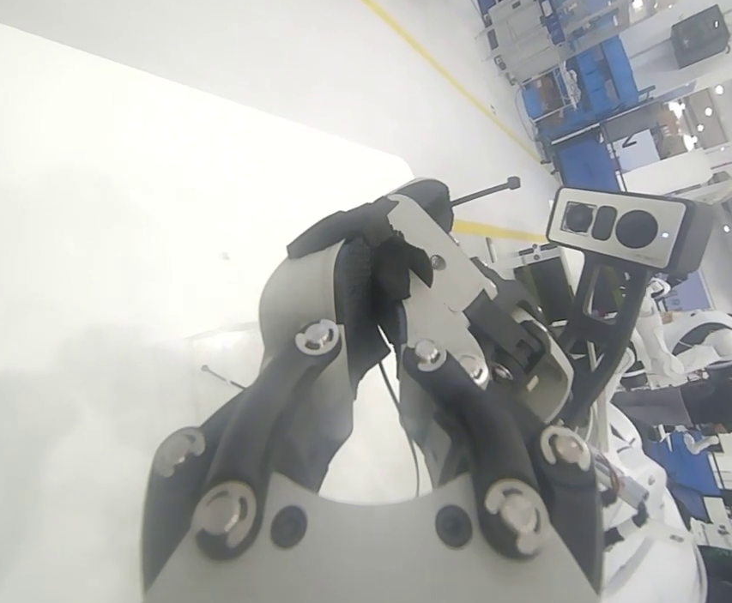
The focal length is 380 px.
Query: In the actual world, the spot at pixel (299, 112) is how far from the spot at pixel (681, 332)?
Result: 2.09 meters
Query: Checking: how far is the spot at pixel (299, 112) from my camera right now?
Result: 1.53 meters
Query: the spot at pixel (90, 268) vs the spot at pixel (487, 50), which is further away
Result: the spot at pixel (487, 50)
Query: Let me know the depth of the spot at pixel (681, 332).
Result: 1.85 meters
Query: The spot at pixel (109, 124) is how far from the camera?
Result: 0.32 meters
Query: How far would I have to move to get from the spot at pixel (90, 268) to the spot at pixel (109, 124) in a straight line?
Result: 0.13 meters
